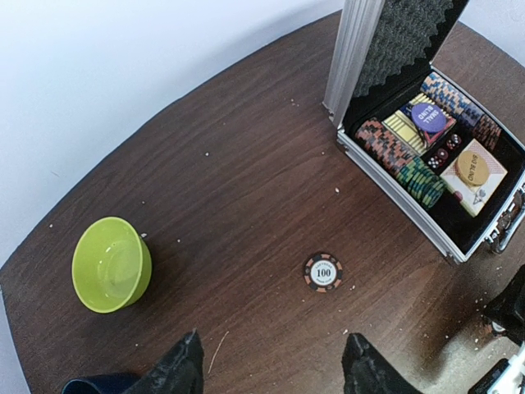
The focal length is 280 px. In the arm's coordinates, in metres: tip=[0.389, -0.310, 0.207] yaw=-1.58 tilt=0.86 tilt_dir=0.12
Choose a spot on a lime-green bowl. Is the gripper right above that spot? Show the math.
Lime-green bowl: pixel (111, 258)
Spot straight below the gripper: (300, 332)
Error right in the picture ≈ -0.239 m
Error up in the picture ≈ 0.076 m
Picture right, in the arm's axes = (cos(yaw), sin(yaw)) = (cos(-1.58), sin(-1.58)) = (-0.009, -1.000)
Picture up, in the arm's axes = (-sin(yaw), cos(yaw)) = (1.000, -0.009)
Move = error right * picture right + error up * picture up = -0.239 * (-0.009, -1.000) + 0.076 * (1.000, -0.009) = (0.078, 0.238) m
Goal = tip + move = (0.389, -0.310) + (0.078, 0.238) = (0.467, -0.072) m
Distance to move = sqrt(0.078^2 + 0.238^2) = 0.250 m
Lined up (within 0.02 m)? 0.250 >= 0.02, so no
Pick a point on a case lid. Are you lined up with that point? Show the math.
Case lid: pixel (413, 29)
Spot straight below the gripper: (300, 332)
Error right in the picture ≈ 0.148 m
Error up in the picture ≈ 0.281 m
Picture right, in the arm's axes = (cos(yaw), sin(yaw)) = (cos(-1.58), sin(-1.58)) = (-0.009, -1.000)
Picture up, in the arm's axes = (-sin(yaw), cos(yaw)) = (1.000, -0.009)
Move = error right * picture right + error up * picture up = 0.148 * (-0.009, -1.000) + 0.281 * (1.000, -0.009) = (0.280, -0.151) m
Goal = tip + move = (0.389, -0.310) + (0.280, -0.151) = (0.669, -0.461) m
Distance to move = sqrt(0.280^2 + (-0.151)^2) = 0.318 m
Lined up (within 0.02 m)? 0.318 >= 0.02, so no
